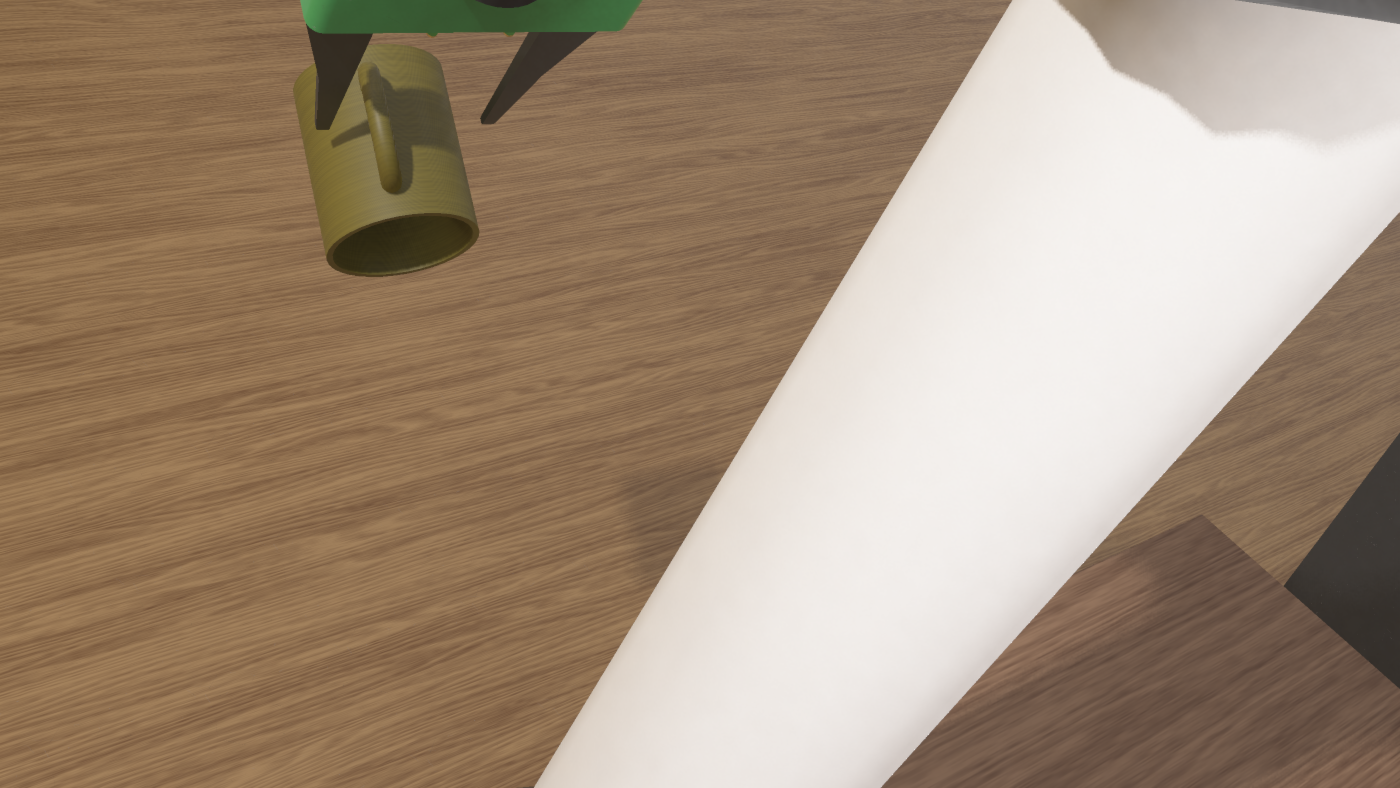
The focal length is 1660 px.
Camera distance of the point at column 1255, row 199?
roughly 27.9cm

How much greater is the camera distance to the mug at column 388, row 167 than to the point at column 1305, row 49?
roughly 49.5cm

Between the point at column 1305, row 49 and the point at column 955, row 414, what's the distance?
roughly 10.0cm

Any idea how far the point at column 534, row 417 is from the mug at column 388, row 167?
roughly 150.6cm

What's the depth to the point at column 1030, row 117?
roughly 29.5cm

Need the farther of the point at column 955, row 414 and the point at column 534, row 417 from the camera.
the point at column 534, row 417

